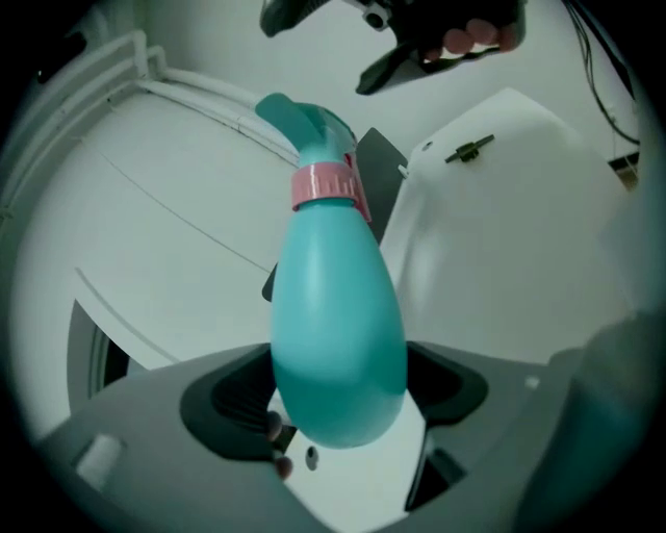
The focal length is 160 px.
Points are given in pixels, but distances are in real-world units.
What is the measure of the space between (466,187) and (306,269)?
0.436m

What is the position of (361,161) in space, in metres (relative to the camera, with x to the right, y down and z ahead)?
(0.091, -0.369, 0.493)

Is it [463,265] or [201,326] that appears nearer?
[463,265]

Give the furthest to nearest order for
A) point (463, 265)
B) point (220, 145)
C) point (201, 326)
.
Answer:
point (220, 145) → point (201, 326) → point (463, 265)

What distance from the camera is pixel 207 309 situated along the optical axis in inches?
17.18

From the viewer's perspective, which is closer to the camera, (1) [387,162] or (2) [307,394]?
(2) [307,394]

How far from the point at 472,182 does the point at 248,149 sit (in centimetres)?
87.7

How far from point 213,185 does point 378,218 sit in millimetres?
658

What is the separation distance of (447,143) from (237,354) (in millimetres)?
793

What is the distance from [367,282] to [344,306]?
16 millimetres

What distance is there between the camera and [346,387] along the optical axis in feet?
0.204

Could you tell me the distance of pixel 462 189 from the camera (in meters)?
0.300

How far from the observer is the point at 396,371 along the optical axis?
7.2 cm

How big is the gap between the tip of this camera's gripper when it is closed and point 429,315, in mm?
212

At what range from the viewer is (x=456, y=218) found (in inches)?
11.36

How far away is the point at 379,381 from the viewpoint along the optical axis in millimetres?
65

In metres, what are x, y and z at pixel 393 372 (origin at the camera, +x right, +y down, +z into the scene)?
(0.030, 0.056, 0.070)

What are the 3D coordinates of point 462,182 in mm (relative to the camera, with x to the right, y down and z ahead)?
(323, -212, 308)

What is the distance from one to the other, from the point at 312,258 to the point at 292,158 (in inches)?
30.27

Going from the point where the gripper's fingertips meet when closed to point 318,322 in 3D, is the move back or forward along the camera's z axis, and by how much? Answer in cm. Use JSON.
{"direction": "back", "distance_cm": 4.1}

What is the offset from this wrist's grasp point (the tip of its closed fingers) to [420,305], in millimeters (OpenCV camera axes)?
(155, 23, 164)

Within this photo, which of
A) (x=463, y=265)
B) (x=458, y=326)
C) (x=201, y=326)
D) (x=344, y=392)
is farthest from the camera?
(x=201, y=326)

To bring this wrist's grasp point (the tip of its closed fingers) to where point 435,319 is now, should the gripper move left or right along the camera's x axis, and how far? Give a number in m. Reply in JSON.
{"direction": "right", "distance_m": 0.162}

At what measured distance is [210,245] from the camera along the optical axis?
47.3 cm

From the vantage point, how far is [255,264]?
0.543 metres

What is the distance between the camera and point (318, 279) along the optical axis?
0.240ft

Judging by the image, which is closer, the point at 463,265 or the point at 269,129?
the point at 463,265
